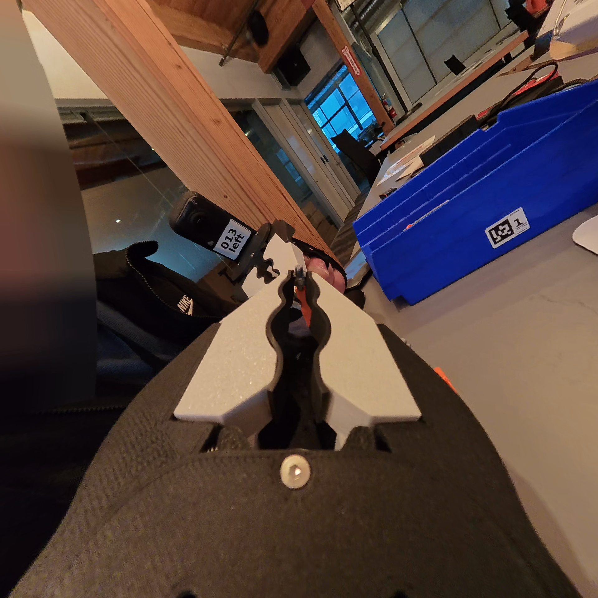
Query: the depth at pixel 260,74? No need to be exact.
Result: Roughly 169 inches.
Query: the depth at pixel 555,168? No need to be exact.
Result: Roughly 10 inches.
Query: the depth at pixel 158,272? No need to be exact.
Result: Roughly 17 inches.
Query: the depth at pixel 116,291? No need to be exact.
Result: Roughly 13 inches.
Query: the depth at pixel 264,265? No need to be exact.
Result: Roughly 10 inches.
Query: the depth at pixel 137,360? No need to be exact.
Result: Roughly 12 inches.
